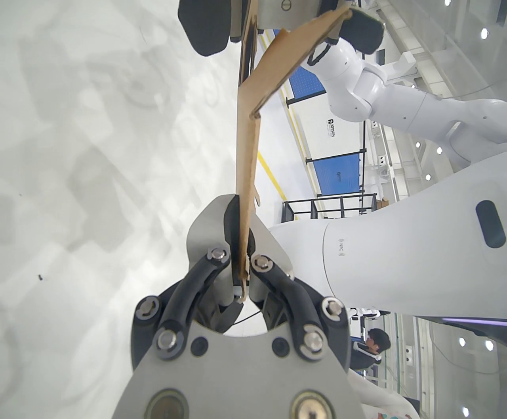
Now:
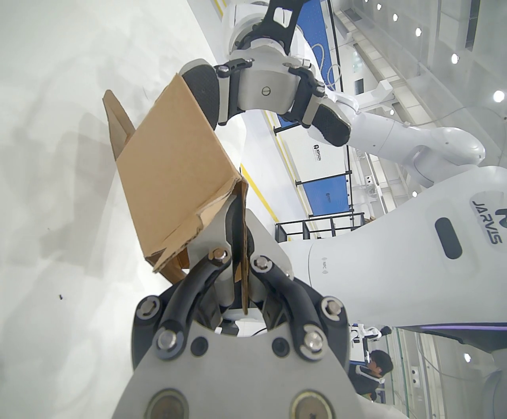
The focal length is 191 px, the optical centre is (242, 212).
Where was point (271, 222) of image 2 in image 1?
[278, 200]
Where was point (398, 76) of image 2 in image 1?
[422, 48]
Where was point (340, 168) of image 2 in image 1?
[354, 145]
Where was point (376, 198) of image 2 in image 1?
[388, 180]
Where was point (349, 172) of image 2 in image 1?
[363, 150]
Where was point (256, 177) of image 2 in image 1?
[266, 153]
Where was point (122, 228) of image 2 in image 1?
[117, 199]
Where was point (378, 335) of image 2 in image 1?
[376, 314]
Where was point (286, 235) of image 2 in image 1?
[294, 213]
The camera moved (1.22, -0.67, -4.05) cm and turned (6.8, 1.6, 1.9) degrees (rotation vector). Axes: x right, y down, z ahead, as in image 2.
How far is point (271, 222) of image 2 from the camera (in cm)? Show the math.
Match in image 1: (278, 200)
Lens distortion: small
Corrected for the turn = (278, 200) rotated by (-6.8, -1.6, -1.9) degrees = (272, 222)
Parallax in x = 272 - 271 = 1 px, too small to triangulate
Depth by eye ≈ 253.2 cm
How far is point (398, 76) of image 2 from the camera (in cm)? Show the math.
Match in image 1: (422, 48)
Lens distortion: too large to triangulate
Depth by eye ≈ 448.7 cm
